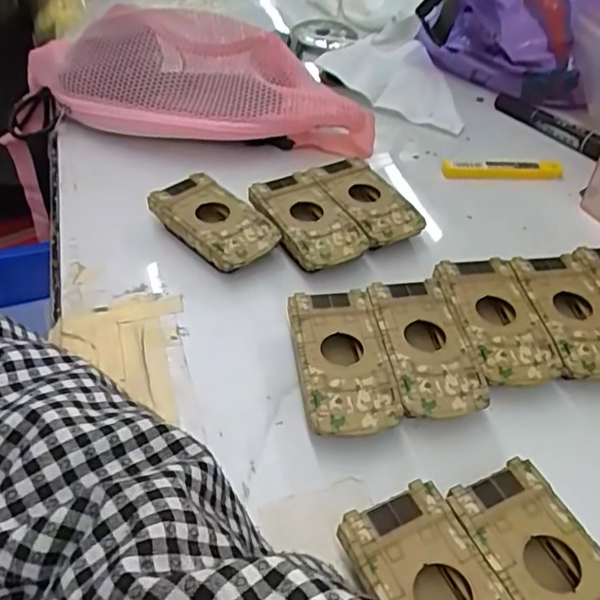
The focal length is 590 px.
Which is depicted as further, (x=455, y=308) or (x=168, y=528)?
(x=455, y=308)

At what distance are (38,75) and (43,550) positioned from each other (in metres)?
0.513

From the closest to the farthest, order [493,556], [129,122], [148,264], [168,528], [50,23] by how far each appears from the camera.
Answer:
[168,528]
[493,556]
[148,264]
[129,122]
[50,23]

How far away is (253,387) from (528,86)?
45.4cm

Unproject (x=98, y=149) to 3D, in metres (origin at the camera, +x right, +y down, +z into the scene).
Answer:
(-0.173, -0.129, 0.508)

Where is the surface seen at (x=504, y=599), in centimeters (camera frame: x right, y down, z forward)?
(8.4, 12.4, 24.5)

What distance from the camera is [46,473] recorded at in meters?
0.215

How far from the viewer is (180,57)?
511 millimetres

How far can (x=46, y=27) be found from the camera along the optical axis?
709 mm

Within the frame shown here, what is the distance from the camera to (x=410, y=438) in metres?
0.312

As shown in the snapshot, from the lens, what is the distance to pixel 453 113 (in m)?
0.578

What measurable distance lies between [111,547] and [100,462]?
49 millimetres

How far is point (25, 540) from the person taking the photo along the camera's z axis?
0.194m

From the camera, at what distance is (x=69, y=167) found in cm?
49.8

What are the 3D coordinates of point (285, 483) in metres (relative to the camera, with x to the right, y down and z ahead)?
(-0.007, 0.094, 0.303)

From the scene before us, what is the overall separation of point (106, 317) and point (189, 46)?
283 mm

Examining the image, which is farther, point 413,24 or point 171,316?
point 413,24

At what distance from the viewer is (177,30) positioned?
52.3 centimetres

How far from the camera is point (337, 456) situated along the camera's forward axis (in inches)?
12.20

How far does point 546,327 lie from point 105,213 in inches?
12.28

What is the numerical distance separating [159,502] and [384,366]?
168 mm

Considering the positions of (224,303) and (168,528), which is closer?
(168,528)

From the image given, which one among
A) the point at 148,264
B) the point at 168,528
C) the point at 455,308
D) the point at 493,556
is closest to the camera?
the point at 168,528
